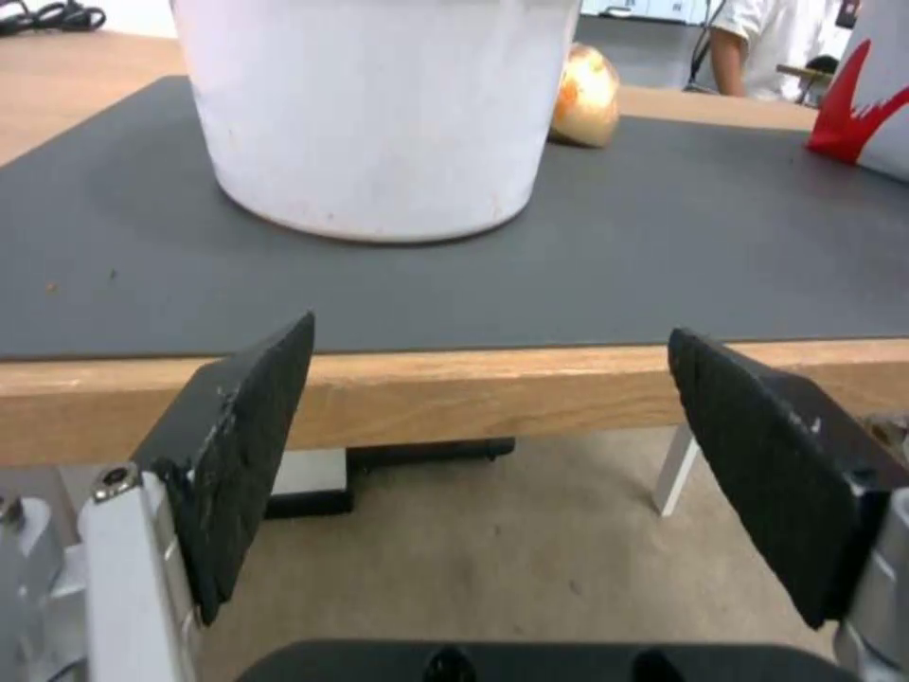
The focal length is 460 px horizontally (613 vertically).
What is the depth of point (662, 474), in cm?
121.9
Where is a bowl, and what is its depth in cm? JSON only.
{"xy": [379, 114], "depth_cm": 20.0}
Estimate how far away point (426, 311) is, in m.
0.20
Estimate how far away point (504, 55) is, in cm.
20.4
